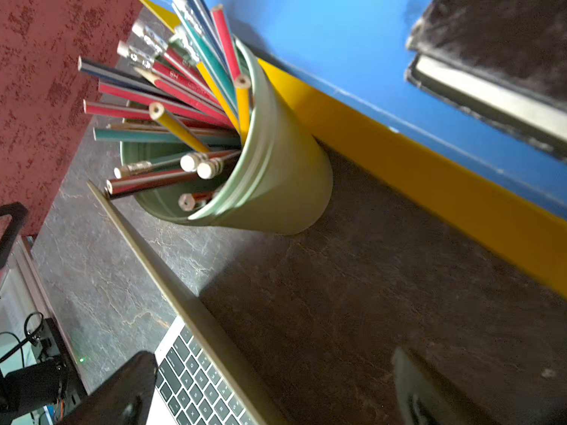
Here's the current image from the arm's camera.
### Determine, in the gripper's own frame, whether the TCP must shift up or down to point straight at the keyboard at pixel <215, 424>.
It's down in the gripper's frame.

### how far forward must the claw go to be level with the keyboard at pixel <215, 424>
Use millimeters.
96 millimeters.

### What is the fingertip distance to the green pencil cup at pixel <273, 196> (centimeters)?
9.4 centimeters.

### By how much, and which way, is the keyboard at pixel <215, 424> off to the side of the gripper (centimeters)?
Left by 6.2 centimeters.

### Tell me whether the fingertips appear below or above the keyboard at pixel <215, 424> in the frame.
The fingertips appear above the keyboard at pixel <215, 424> in the frame.

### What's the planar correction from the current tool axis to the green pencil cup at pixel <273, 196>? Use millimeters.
Right by 1 millimeter, up by 28 millimeters.

